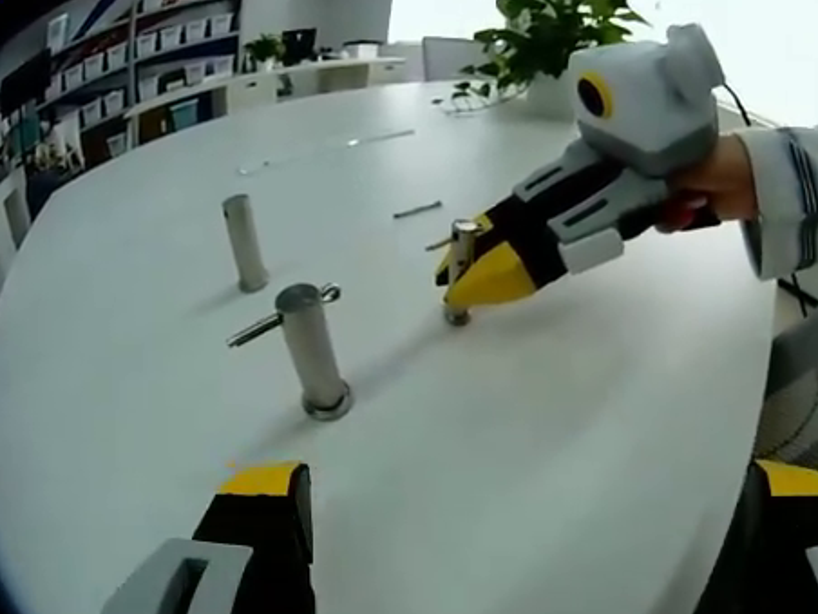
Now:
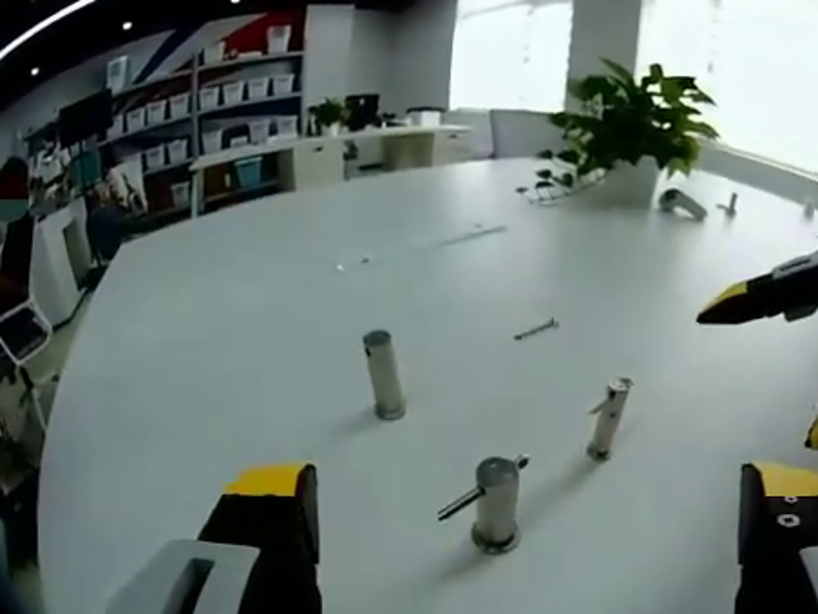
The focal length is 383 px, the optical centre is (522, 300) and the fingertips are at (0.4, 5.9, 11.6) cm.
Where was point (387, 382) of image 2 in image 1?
[245, 244]
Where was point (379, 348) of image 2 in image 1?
[235, 209]
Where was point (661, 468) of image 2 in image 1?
[530, 338]
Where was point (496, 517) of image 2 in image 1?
[317, 375]
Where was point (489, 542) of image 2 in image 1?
[316, 406]
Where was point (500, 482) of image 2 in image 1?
[299, 308]
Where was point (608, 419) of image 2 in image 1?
[457, 268]
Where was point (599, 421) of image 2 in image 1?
[447, 268]
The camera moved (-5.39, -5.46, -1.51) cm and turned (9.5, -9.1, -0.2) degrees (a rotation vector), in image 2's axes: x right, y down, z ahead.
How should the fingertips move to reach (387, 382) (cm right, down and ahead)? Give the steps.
Match in image 1: (245, 244)
Lens distortion: too large to triangulate
Estimated depth: about 24.3 cm
Right of the camera: about -9.1 cm
Down from the camera: about 5.5 cm
From the fingertips = (right, down, depth) - fingertips = (-9.1, 5.5, 24.3) - (0.4, 5.9, 11.6) = (-9.5, -0.4, 12.7) cm
Between the fingers? no
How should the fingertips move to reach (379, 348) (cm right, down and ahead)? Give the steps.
Match in image 1: (235, 209)
Lens distortion: too large to triangulate
Estimated depth: about 22.8 cm
Right of the camera: about -9.0 cm
Down from the camera: about 3.0 cm
From the fingertips = (right, down, depth) - fingertips = (-9.0, 3.0, 22.8) - (0.4, 5.9, 11.6) = (-9.4, -2.9, 11.2) cm
Between the fingers? no
